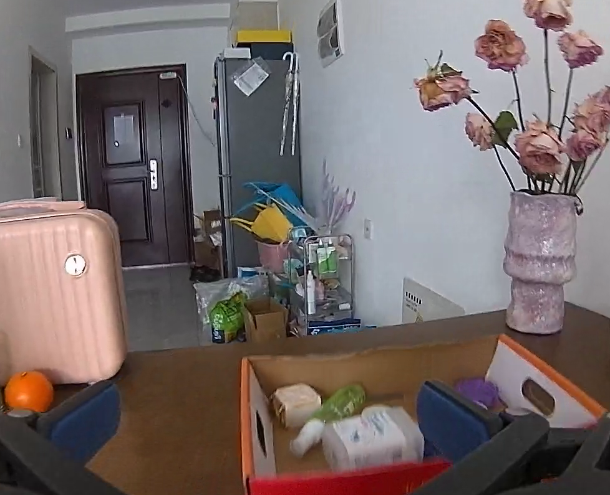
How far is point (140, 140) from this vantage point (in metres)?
4.581

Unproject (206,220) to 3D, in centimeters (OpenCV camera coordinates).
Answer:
(-96.5, -27.3, 450.2)

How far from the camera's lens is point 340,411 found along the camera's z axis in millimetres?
476

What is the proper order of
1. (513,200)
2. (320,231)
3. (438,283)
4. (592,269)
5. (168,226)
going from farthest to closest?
(168,226)
(320,231)
(438,283)
(592,269)
(513,200)

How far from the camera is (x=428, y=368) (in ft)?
1.807

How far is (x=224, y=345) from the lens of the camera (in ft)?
2.410

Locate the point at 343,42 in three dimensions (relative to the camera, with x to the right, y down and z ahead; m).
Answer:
(0.208, -1.036, 2.194)

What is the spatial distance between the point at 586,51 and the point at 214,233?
379.2 cm

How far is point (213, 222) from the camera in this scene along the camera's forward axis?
4.288 meters

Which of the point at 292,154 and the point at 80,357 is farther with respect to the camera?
the point at 292,154

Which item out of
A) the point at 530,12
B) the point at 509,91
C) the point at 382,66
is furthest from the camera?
the point at 382,66

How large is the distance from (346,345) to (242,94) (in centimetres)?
268.2

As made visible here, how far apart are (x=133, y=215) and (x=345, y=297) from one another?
312.8 cm

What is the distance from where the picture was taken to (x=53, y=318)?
54.1 centimetres

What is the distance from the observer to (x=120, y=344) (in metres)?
0.587

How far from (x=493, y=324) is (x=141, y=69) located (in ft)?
15.207

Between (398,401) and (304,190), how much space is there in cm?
278.4

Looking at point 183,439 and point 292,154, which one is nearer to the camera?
point 183,439

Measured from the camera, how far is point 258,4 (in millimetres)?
3566

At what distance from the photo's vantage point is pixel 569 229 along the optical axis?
690 millimetres

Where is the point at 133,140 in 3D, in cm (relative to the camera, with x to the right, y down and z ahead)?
(-177.8, -114.0, 456.2)

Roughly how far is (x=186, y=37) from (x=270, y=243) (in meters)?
2.908

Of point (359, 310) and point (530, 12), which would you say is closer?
point (530, 12)
